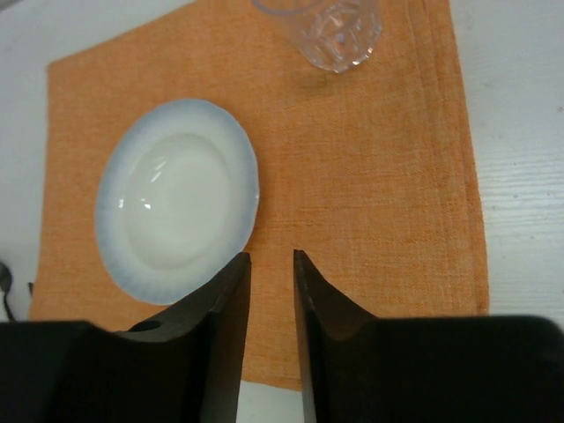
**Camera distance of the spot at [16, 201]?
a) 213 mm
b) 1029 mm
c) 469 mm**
c)

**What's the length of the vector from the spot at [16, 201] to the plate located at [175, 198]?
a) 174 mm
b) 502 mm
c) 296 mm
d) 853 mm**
c)

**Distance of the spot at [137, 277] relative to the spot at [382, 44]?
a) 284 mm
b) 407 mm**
a)

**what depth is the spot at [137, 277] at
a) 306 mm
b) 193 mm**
a)

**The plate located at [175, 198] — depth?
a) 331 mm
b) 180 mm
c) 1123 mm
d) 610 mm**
a)

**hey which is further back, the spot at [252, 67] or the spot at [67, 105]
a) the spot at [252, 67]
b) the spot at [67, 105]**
b)

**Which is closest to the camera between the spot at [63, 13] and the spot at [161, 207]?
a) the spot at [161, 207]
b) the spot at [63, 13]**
a)

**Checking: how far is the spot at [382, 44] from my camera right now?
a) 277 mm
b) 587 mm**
a)

